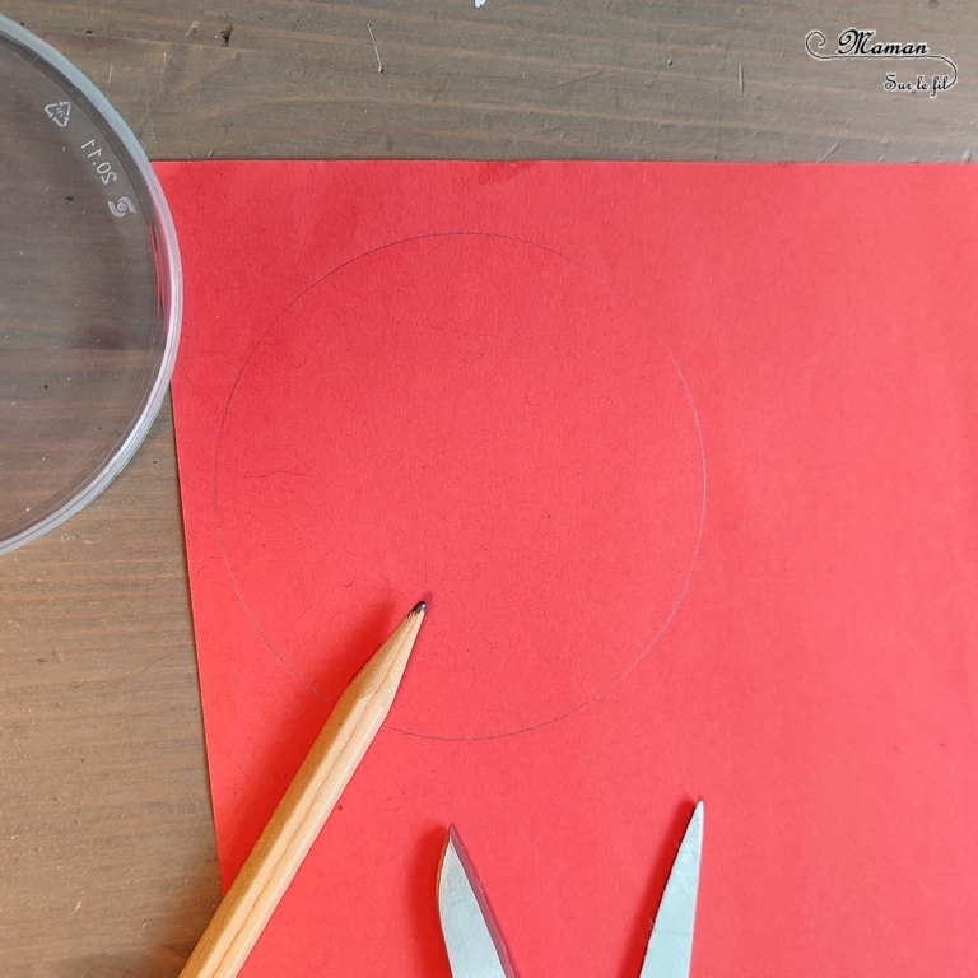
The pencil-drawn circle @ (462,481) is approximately 0.07 meters in width.
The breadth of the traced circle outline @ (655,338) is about 0.07 meters.
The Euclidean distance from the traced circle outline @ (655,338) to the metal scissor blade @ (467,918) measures 0.09 meters.
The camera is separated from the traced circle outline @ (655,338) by 0.18 meters.
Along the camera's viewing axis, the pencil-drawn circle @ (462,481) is 0.18 meters out.
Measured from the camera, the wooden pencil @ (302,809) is 0.17 meters away.
